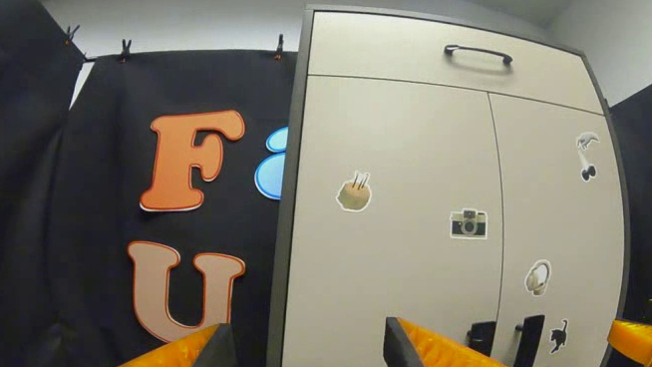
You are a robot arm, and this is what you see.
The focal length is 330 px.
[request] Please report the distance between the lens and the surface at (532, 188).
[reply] Looks like 0.361 m.
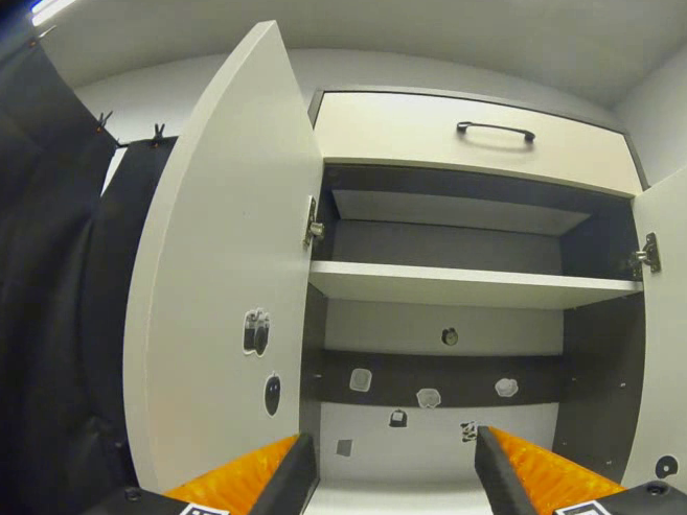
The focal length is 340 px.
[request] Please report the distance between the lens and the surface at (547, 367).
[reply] Looks like 0.496 m.
